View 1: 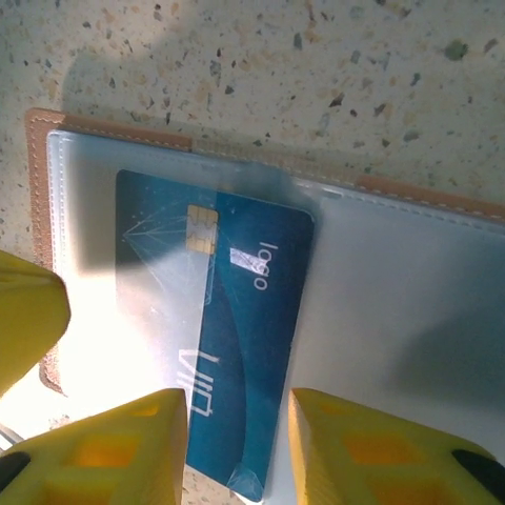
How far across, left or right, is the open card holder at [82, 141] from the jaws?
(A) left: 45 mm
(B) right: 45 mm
(A) left: 45 mm
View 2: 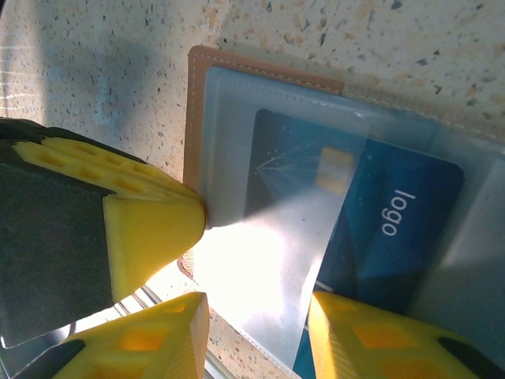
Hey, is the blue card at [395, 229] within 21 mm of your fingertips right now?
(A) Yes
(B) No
(B) No
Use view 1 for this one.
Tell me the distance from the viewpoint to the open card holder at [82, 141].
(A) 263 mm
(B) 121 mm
(B) 121 mm
